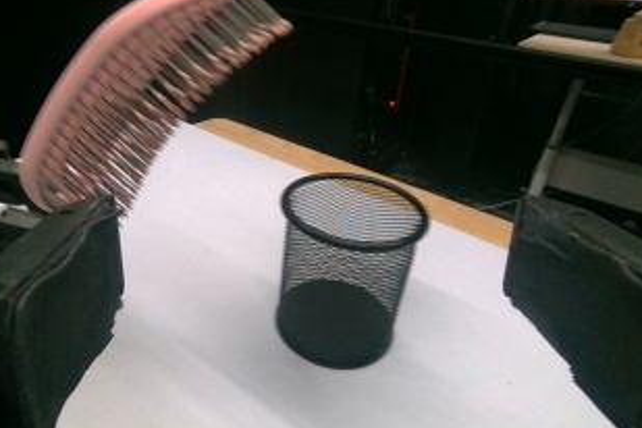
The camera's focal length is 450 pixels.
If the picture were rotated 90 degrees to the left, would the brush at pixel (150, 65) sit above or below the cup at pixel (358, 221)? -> Below.
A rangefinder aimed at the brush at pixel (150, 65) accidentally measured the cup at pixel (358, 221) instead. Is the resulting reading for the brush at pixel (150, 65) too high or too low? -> Too high.
